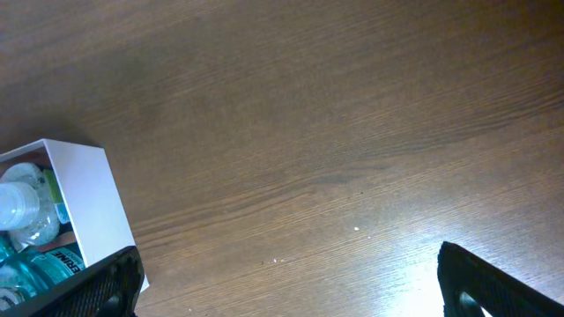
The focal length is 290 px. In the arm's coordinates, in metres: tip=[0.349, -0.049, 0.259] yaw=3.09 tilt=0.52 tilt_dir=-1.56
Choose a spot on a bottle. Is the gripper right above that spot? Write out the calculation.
Bottle: at (28, 212)
Going straight down, the gripper lands at: (287, 205)
Offset right in the image ≈ -0.232 m
Offset up in the image ≈ -0.002 m
Image right, in the arm's axes = (cos(yaw), sin(yaw)) = (cos(3.09), sin(3.09)) = (-0.999, 0.052)
Image up, in the arm's axes = (-sin(yaw), cos(yaw)) = (-0.052, -0.999)
Move = offset right × image right + offset up × image up = -0.232 × (-0.999, 0.052) + (-0.002) × (-0.052, -0.999) = (0.232, -0.010) m
New position = tip + move = (0.349, -0.049) + (0.232, -0.010) = (0.581, -0.059) m
Length of the move = √(0.232² + (-0.010)²) = 0.232 m
Lined up (within 0.02 m)? 0.232 ≥ 0.02, so no
